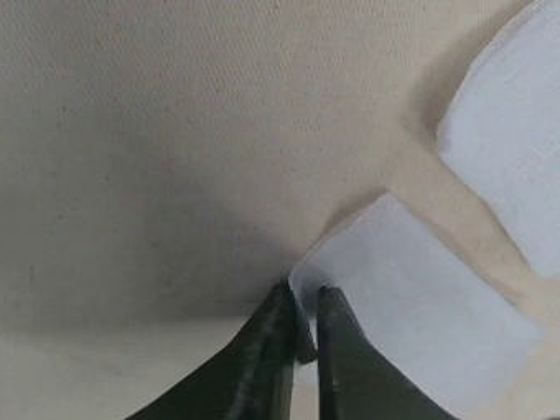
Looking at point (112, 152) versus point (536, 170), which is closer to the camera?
point (112, 152)

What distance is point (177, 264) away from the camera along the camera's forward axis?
0.135 m

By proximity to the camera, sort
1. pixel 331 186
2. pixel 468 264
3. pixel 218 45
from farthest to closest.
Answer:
1. pixel 468 264
2. pixel 331 186
3. pixel 218 45

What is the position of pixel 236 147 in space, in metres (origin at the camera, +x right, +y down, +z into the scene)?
(-0.008, -0.012, 0.124)

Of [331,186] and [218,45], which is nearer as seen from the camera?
[218,45]

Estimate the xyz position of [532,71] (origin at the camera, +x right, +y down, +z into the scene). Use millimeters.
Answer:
(52, -29, 127)

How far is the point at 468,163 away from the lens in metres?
0.137

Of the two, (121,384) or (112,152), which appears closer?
(112,152)

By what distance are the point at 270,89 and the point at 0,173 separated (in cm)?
4.9

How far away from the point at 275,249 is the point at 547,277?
78mm

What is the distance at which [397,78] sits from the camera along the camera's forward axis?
4.86 inches

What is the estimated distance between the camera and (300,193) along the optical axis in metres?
0.133

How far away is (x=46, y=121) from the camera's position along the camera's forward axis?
11.3 cm

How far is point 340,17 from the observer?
11.4 cm

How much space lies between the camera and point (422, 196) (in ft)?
0.463

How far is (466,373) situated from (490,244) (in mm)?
39

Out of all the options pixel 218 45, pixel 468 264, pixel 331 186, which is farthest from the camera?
pixel 468 264

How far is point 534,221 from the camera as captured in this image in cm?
15.1

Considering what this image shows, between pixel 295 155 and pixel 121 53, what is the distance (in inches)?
1.50

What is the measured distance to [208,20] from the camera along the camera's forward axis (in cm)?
10.9

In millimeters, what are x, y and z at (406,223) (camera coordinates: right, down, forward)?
(28, 3, 142)

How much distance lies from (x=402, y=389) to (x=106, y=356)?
7.8 centimetres

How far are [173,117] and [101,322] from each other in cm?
4.9
